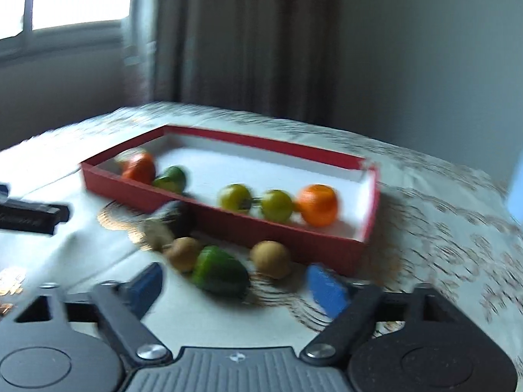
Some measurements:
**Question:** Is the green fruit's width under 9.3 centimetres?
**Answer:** Yes

